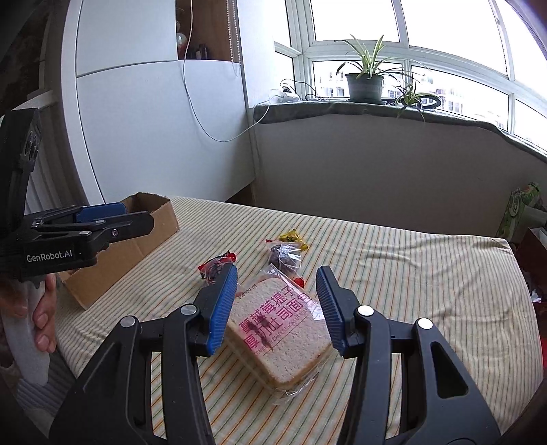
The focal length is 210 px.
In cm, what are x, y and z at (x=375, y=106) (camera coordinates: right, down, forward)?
(31.8, -34.7, 54.4)

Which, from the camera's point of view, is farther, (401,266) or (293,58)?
(293,58)

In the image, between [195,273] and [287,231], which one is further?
[287,231]

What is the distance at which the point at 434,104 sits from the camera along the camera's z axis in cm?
77.9

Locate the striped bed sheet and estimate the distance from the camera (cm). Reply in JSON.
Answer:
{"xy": [410, 274], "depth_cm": 22.7}

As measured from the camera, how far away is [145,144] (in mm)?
433

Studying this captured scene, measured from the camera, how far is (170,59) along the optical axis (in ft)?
1.343

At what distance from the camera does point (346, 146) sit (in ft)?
2.146

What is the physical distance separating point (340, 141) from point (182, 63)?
0.564 meters

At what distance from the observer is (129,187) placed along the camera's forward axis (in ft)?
1.370

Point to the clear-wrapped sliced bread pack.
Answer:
(284, 334)

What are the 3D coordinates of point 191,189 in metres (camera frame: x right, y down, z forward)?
(-0.256, -0.084, 0.611)

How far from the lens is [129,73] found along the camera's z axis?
323 mm

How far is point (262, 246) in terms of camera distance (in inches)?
12.48

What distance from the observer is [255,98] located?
779 mm

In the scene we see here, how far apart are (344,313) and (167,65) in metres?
0.644

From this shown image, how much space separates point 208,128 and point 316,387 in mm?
692

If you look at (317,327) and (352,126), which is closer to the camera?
(317,327)

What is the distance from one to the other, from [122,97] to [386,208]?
0.866 meters
